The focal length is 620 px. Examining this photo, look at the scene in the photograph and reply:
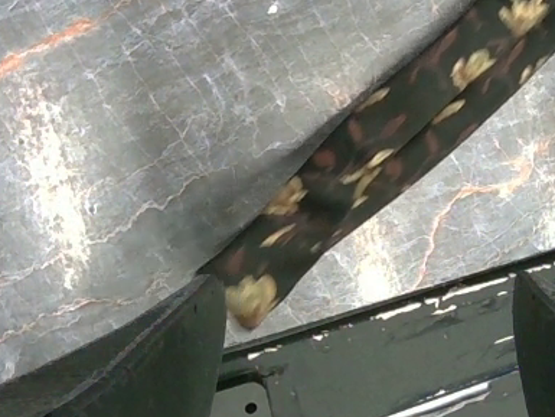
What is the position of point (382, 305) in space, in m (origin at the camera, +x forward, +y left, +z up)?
(0.345, -0.060, -0.054)

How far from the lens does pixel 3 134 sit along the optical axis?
11.42 inches

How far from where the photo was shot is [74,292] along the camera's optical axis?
1.013 feet

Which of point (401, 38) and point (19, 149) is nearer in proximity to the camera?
point (19, 149)

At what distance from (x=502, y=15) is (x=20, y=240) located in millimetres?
260

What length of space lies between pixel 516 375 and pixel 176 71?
26.1cm

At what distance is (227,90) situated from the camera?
11.95 inches

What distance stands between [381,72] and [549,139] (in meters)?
0.111

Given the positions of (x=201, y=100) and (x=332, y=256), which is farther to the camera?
(x=332, y=256)

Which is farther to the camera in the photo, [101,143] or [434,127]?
[434,127]

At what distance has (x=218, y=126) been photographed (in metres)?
0.306

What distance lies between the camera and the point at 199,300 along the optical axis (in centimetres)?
12.7

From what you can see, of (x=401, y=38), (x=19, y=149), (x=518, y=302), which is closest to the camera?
(x=518, y=302)

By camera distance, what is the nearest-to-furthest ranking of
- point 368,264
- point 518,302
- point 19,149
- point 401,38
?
point 518,302 < point 19,149 < point 401,38 < point 368,264

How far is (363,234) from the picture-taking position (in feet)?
1.087

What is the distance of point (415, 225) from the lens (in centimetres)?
33.6

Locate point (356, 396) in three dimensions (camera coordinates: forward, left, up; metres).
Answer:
(0.346, -0.045, -0.105)

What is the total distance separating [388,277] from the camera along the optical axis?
0.339m

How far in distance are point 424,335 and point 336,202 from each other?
99 millimetres

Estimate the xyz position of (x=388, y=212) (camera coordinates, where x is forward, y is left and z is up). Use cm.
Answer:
(33.1, -6.1, -0.2)

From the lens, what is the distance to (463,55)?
1.032 ft

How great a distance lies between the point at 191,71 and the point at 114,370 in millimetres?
225
